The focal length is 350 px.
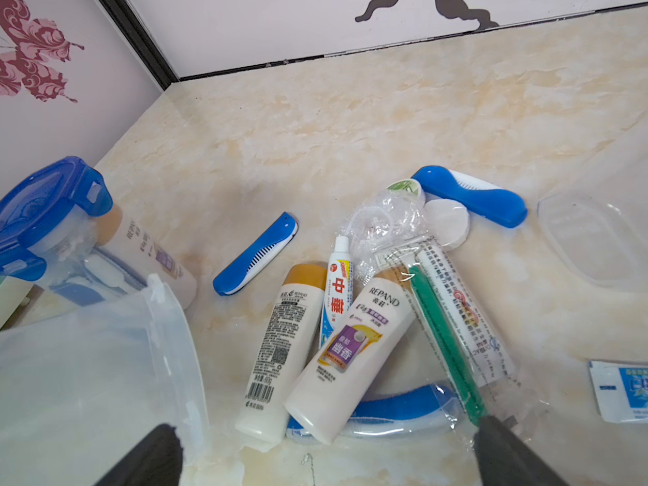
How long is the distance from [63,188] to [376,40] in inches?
18.24

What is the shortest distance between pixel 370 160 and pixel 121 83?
0.615 m

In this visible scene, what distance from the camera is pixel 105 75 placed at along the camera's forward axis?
683mm

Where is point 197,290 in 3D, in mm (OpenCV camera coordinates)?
(-126, 43, 347)

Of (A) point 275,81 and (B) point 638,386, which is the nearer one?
(B) point 638,386

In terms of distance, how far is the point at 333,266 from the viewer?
26.9 centimetres

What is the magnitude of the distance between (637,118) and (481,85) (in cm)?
14.2

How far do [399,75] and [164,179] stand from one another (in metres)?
0.349

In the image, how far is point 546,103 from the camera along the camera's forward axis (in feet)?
1.059

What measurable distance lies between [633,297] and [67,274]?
1.202ft

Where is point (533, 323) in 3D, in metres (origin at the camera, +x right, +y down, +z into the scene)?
(0.133, 0.047, 0.219)

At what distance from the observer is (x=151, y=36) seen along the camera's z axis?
711mm

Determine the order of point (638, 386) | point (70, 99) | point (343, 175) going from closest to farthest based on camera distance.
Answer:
point (638, 386), point (343, 175), point (70, 99)

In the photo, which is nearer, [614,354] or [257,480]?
[614,354]

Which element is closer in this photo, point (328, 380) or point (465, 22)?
point (328, 380)

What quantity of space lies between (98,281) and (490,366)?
0.276m

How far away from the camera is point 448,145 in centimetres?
33.7

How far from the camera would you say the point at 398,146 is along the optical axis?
0.362 m

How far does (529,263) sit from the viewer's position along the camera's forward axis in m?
0.242

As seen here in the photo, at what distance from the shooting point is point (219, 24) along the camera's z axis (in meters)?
0.624

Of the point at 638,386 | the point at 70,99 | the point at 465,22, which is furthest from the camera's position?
the point at 70,99

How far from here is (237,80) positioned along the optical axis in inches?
24.12

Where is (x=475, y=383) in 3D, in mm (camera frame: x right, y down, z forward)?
(85, 74, 195)
